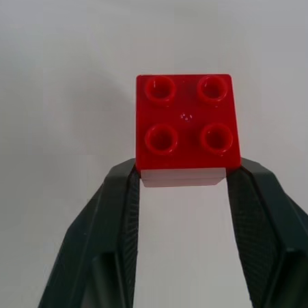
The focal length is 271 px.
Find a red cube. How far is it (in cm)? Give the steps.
Position in the image: (186, 122)
Opposite edges: (136, 131), (238, 129)
Span in the image = √((238 - 136)² + (131 - 129)²) = 102 px
True span ≈ 3.2 cm
Distance from the camera = focal length × true span / span in the image = 271 × 3.2 / 102 = 8.5 cm
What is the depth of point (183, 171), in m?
0.086
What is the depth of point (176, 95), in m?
0.088
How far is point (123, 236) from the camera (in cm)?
6.1
